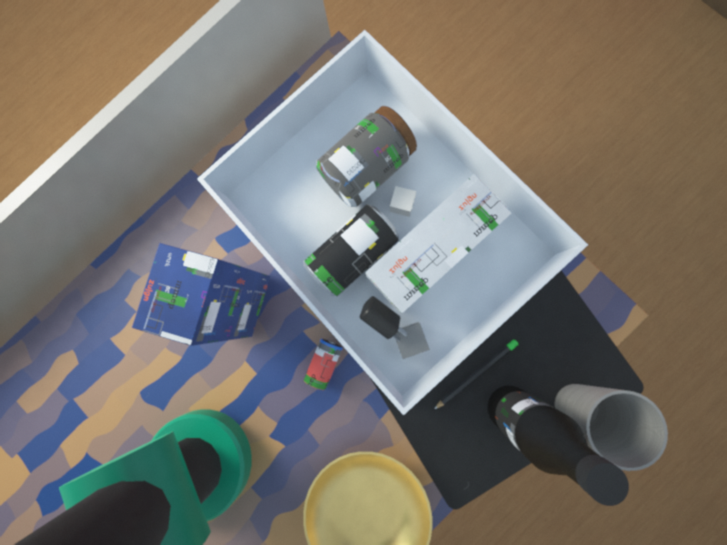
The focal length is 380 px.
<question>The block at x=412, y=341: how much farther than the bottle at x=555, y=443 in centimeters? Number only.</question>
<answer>15.2</answer>
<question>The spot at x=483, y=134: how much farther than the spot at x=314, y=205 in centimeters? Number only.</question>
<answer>80.5</answer>
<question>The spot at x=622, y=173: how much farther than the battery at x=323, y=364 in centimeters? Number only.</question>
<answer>80.9</answer>
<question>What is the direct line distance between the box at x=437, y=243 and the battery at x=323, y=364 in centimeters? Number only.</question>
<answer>21.9</answer>
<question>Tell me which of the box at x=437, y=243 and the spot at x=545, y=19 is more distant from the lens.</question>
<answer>spot at x=545, y=19</answer>
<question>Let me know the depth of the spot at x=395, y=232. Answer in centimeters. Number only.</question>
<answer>49.0</answer>
